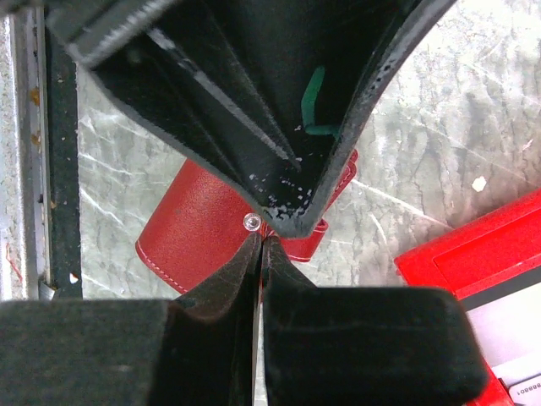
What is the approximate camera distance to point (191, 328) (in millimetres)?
40

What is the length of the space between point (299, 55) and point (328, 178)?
3.1cm

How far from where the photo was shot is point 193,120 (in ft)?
0.286

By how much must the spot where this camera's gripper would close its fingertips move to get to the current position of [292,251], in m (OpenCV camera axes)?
(0.011, 0.007, 0.009)

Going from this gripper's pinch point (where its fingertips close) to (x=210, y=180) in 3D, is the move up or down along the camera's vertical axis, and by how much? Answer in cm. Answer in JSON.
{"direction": "up", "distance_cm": 2.7}

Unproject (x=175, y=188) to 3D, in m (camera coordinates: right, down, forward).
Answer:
(-0.052, -0.006, 0.171)

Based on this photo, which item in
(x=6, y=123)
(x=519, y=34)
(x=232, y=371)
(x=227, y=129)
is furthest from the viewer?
(x=6, y=123)

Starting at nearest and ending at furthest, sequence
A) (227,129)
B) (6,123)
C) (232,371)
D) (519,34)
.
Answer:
(232,371) < (227,129) < (519,34) < (6,123)

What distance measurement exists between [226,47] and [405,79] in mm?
127

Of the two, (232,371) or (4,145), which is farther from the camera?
(4,145)

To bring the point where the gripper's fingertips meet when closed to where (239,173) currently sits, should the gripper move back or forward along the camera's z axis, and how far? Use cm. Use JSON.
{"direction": "back", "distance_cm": 5.1}

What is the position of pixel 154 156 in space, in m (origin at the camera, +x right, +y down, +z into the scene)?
(-0.069, -0.024, 0.186)

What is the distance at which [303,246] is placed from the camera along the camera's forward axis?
6.30 inches

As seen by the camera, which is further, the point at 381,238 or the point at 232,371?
the point at 381,238

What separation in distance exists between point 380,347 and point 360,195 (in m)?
0.155

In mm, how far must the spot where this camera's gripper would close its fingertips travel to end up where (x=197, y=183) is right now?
47

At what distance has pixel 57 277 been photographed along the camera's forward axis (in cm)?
22.4

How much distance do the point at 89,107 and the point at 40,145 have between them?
0.183 ft

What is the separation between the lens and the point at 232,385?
6.4 centimetres

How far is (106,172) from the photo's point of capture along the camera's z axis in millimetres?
190

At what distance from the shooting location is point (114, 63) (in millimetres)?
70

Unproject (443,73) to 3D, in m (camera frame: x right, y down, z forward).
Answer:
(0.084, -0.064, 0.166)

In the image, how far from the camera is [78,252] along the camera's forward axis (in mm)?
219

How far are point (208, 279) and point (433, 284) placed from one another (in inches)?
3.94

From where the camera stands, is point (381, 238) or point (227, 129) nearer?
point (227, 129)

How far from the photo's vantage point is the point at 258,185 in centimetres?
10.0

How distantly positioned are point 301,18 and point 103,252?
18.6 cm
